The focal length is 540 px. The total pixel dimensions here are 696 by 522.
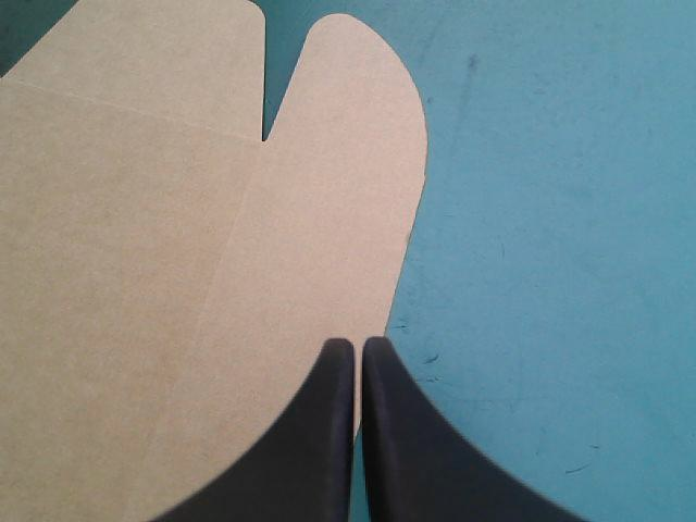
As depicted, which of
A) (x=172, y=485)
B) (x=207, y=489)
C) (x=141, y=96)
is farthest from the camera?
(x=141, y=96)

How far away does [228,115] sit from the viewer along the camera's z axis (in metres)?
0.329

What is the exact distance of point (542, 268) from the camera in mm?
298

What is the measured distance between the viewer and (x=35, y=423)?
26.9cm

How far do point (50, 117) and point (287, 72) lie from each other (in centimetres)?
14.4

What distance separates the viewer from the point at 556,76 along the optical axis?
331mm

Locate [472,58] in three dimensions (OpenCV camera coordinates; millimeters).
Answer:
(79, -111, 339)

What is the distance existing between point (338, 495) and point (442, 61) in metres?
0.315

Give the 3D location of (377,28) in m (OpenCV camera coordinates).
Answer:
(0.020, -0.134, 0.350)

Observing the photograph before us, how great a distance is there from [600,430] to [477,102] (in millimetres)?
194

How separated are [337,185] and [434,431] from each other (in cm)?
24.2

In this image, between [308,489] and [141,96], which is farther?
[141,96]

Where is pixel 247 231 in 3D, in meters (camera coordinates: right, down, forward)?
(-0.056, -0.003, 0.304)

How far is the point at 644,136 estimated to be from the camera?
0.315 metres

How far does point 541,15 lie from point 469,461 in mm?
338

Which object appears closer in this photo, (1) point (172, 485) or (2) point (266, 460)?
(2) point (266, 460)

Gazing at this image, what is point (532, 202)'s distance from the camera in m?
0.309

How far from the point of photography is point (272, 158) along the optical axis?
0.320 metres

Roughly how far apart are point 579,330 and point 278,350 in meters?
0.159

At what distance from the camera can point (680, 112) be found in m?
0.318

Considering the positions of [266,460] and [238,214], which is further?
[238,214]

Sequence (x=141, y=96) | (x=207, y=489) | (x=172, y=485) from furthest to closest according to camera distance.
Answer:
(x=141, y=96)
(x=172, y=485)
(x=207, y=489)

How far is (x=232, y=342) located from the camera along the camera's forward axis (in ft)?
0.927
